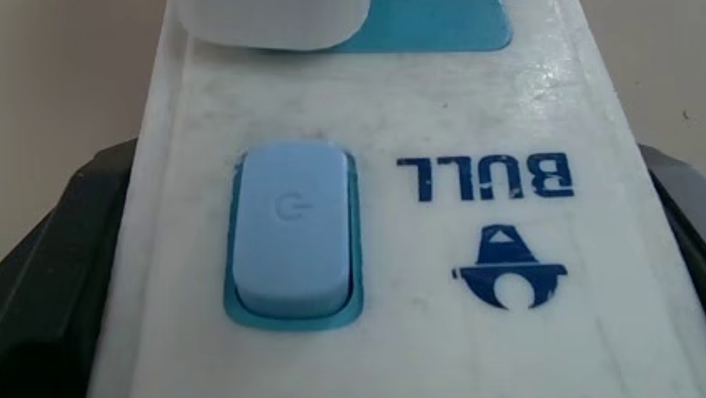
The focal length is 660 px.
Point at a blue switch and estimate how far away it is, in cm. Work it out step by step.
Pixel: (292, 267)
Endpoints: (293, 142), (293, 320)
Size in pixels = 320 - 142 = 178 px
Real size ~ 1.8 cm
Depth = focal length * real size / size in pixels = 660 * 1.8 / 178 = 6.7 cm
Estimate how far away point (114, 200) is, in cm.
7.7
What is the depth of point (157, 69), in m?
0.084
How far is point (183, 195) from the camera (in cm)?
7.0
